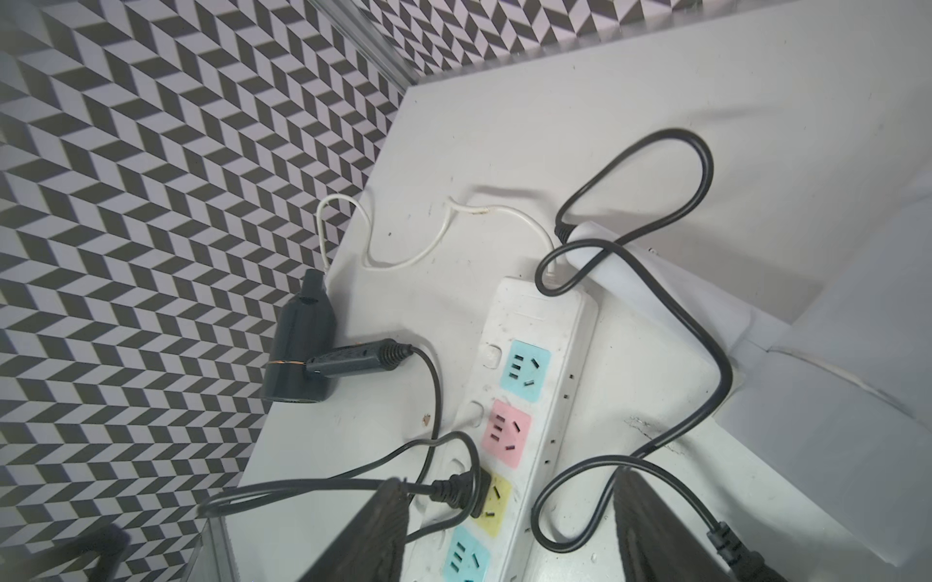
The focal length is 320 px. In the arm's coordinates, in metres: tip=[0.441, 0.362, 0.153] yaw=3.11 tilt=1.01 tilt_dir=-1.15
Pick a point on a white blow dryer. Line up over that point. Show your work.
White blow dryer: at (624, 281)
Where the gripper would land: (618, 469)
Error right in the picture ≈ 0.027 m
Error up in the picture ≈ 0.097 m
Picture right, in the arm's axes = (cos(yaw), sin(yaw)) = (cos(3.11), sin(3.11)) = (-1.000, 0.032)
Picture up, in the arm's axes = (-sin(yaw), cos(yaw)) = (-0.032, -1.000)
Move = error right * picture right + error up * picture up = 0.027 * (-1.000, 0.032) + 0.097 * (-0.032, -1.000) = (-0.030, -0.096) m
New position = tip + move = (0.441, 0.362) + (-0.030, -0.096) = (0.411, 0.266) m
Length of the move = sqrt((-0.030)^2 + (-0.096)^2) = 0.101 m
Lined up before the move (within 0.02 m)? 0.101 >= 0.02, so no
